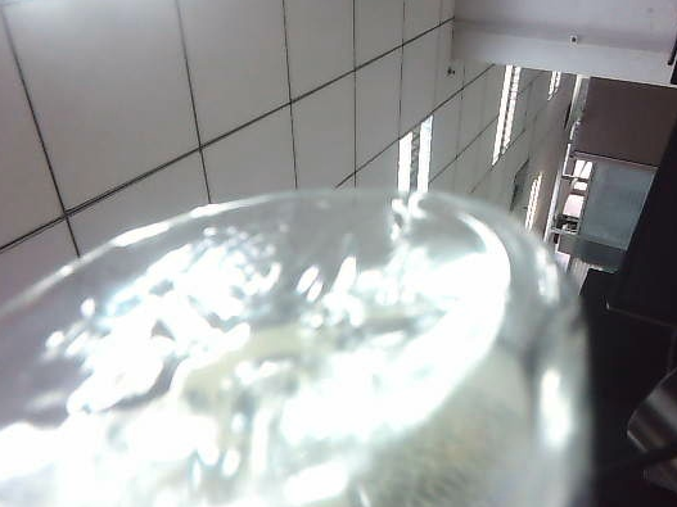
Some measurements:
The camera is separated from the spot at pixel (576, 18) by 129.1 in.
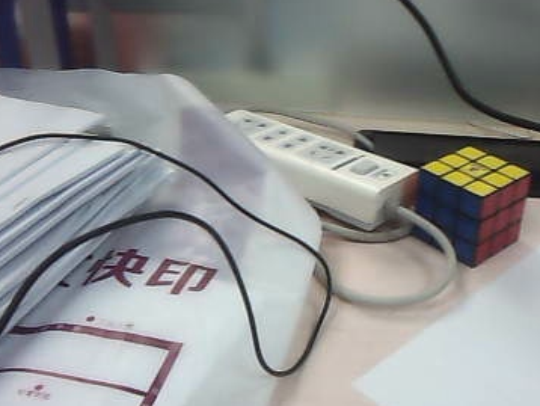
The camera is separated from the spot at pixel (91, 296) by 15.8 in.
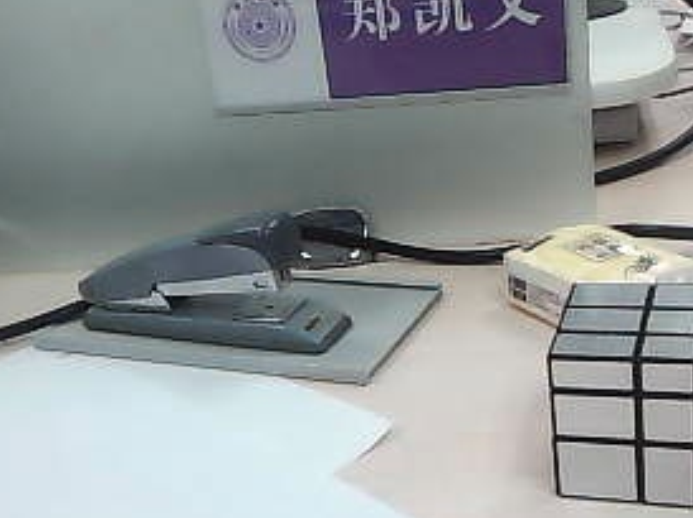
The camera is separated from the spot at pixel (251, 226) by 20.5 in.
